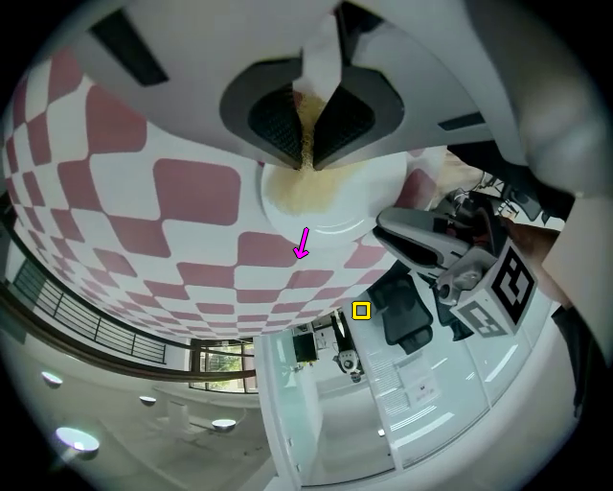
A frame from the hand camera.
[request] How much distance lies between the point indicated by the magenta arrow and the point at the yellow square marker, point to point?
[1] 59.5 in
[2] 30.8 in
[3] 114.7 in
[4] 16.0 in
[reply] 1
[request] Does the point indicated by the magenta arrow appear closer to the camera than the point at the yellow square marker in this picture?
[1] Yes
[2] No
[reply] 1
